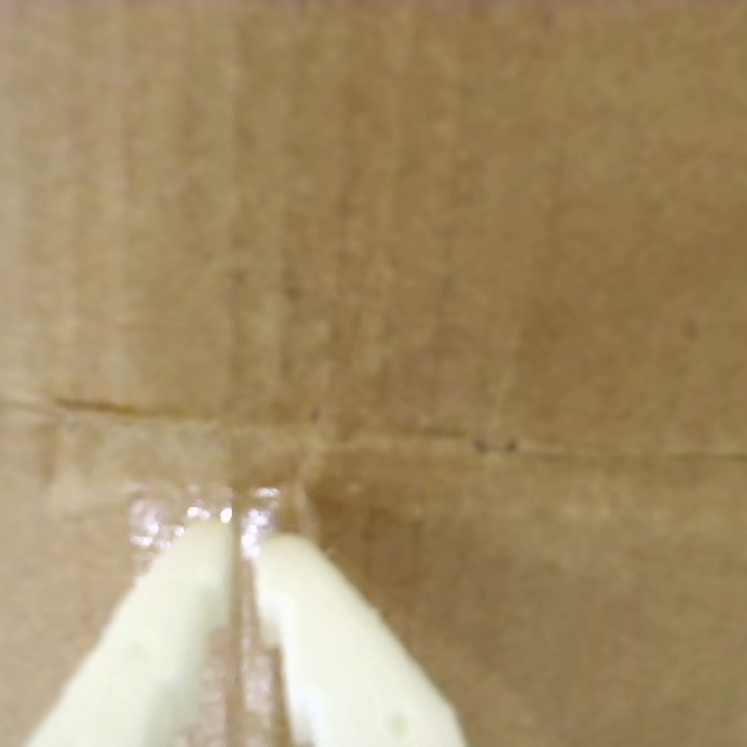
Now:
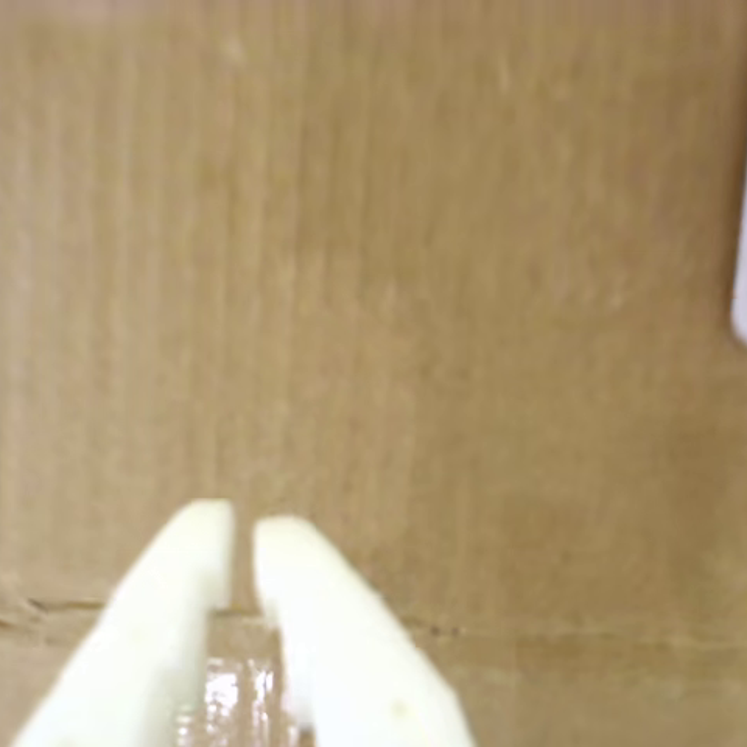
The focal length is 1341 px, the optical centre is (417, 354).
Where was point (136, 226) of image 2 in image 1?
out of view
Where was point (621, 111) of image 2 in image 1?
out of view
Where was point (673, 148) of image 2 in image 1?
out of view
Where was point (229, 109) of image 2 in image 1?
out of view
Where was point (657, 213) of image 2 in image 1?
out of view
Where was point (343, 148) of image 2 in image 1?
out of view
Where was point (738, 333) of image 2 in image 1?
out of view
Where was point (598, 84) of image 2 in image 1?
out of view
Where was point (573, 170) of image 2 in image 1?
out of view
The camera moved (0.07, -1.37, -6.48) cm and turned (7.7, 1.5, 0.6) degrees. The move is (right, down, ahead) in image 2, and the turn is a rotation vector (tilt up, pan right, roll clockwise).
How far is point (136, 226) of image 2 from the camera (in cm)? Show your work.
Match in image 1: out of view, so can't triangulate
Estimated depth ≈ 17.5 cm
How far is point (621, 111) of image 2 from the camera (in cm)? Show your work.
Match in image 1: out of view, so can't triangulate
Estimated depth ≈ 18.3 cm
